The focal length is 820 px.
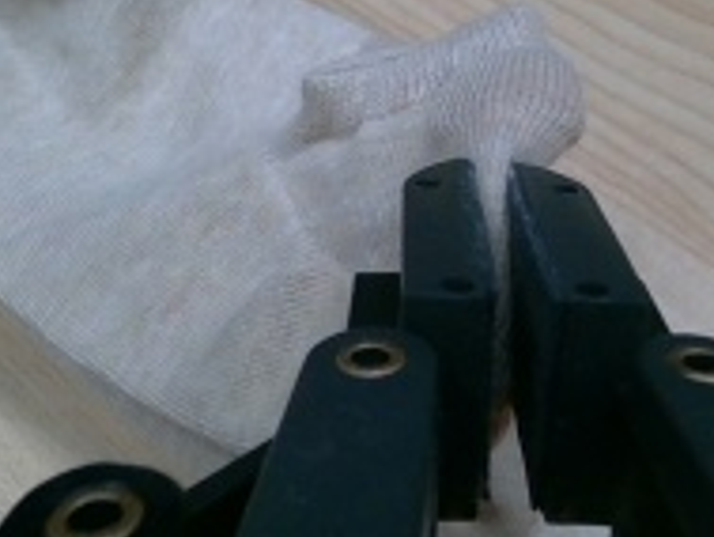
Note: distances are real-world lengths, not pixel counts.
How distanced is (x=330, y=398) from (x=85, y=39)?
0.128 m

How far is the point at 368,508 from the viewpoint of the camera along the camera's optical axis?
57mm

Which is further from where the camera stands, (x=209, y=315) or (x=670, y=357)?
(x=209, y=315)

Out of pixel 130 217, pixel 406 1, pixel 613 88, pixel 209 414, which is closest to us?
pixel 209 414

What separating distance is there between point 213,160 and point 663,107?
10.6cm

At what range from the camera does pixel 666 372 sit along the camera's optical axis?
0.068m

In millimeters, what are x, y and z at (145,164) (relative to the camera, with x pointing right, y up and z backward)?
(-38, 19, -150)

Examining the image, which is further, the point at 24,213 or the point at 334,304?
the point at 24,213

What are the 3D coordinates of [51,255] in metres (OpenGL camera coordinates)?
(-0.047, 0.002, -0.131)

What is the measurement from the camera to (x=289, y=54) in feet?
0.531

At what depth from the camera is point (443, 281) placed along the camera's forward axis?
0.079 m

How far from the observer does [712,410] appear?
6.3cm

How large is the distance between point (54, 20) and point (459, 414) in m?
0.134

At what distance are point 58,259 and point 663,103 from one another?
0.438 ft

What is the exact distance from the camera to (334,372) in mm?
71

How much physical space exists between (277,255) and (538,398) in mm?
51

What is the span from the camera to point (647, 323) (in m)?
0.074

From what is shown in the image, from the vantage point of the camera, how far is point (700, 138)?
0.177 m

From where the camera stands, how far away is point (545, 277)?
7.8 cm

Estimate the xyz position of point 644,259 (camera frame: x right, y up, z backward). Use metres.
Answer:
(0.057, 0.002, -0.160)

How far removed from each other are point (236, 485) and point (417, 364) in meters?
0.018

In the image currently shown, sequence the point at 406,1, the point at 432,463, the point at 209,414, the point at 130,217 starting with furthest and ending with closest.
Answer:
the point at 406,1 > the point at 130,217 > the point at 209,414 > the point at 432,463

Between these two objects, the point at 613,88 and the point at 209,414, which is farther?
the point at 613,88
